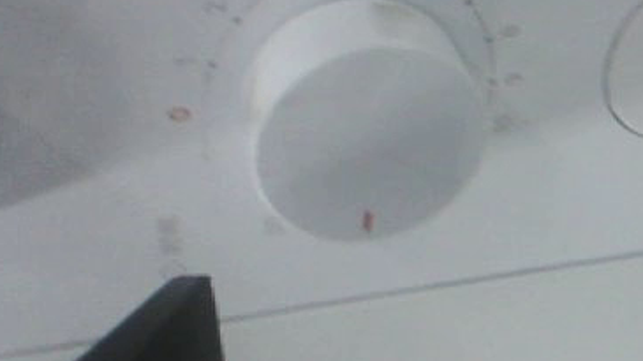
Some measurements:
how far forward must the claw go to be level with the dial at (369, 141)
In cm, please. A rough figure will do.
2 centimetres.

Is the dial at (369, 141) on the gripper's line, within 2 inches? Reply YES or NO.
YES.

